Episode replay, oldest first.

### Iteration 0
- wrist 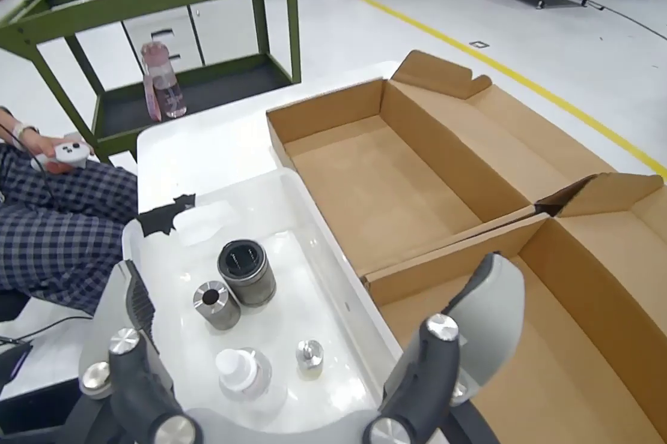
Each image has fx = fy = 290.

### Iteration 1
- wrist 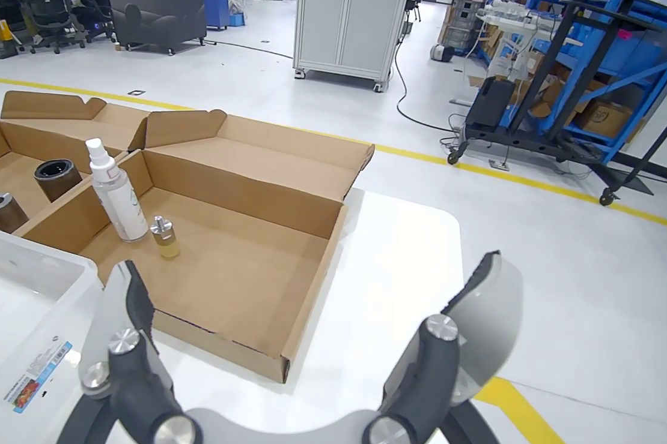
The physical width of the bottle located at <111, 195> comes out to 0.041 m.
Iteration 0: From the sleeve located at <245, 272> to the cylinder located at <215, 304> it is 0.045 m.
